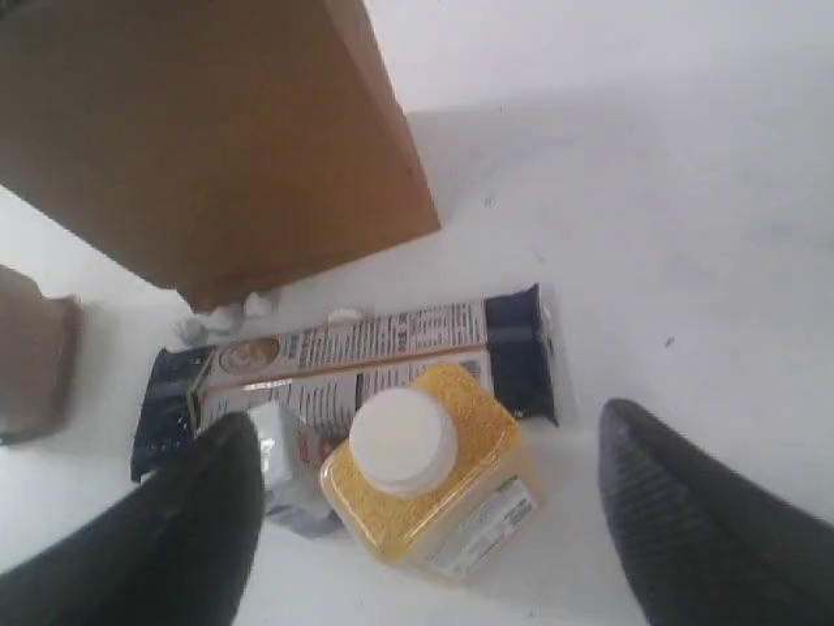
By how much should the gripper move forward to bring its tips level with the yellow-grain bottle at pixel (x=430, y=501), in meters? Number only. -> 0.108
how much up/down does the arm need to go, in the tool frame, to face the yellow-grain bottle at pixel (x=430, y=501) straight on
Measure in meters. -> down by 0.095
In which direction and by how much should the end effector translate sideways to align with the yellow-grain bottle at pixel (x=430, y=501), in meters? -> right by 0.006
